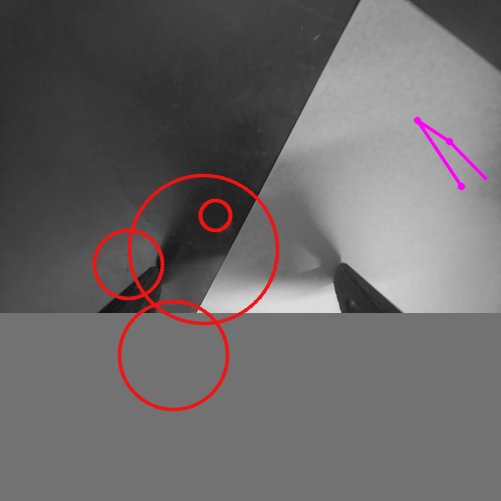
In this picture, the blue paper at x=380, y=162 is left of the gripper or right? right
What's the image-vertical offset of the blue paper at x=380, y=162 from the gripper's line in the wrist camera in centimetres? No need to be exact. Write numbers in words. five centimetres up
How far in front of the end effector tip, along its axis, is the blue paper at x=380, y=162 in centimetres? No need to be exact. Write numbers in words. one centimetre
